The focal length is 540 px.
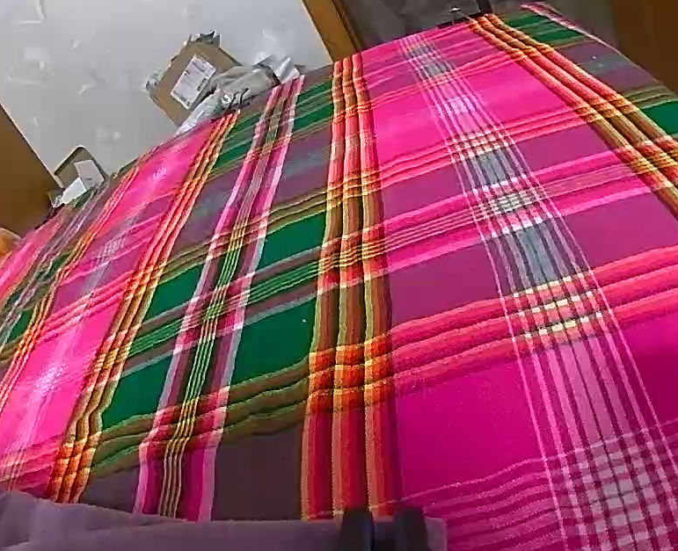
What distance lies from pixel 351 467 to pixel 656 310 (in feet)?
0.36

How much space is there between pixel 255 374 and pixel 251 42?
52.83 inches

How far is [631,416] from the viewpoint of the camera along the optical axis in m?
0.13

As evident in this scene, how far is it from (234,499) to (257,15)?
4.573 feet

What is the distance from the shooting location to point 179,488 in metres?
0.18

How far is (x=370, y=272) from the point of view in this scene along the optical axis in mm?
235

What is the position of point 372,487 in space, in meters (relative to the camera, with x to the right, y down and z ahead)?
(0.009, 0.061, 0.149)

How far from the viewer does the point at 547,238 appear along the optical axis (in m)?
0.20

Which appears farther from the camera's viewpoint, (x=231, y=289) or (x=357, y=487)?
(x=231, y=289)

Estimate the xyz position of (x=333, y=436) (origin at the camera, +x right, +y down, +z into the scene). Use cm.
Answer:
(-0.2, 5.2, 17.2)

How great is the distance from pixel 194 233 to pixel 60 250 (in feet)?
0.89

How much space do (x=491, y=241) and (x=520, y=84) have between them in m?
0.18

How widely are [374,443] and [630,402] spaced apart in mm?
78

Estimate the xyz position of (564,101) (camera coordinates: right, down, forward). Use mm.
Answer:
(129, -109, 296)

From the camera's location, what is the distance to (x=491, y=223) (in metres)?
0.23

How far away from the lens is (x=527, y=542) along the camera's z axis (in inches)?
4.53

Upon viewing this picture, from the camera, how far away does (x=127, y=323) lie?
312 millimetres

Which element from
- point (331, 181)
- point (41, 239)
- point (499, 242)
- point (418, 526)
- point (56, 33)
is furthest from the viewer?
point (56, 33)

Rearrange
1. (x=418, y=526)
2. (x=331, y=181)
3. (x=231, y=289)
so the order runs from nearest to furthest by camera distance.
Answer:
(x=418, y=526) < (x=231, y=289) < (x=331, y=181)

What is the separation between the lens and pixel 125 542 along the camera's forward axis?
0.15 meters

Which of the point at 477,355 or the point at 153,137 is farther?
the point at 153,137

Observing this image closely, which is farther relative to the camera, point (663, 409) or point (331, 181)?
point (331, 181)

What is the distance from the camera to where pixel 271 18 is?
1321 millimetres
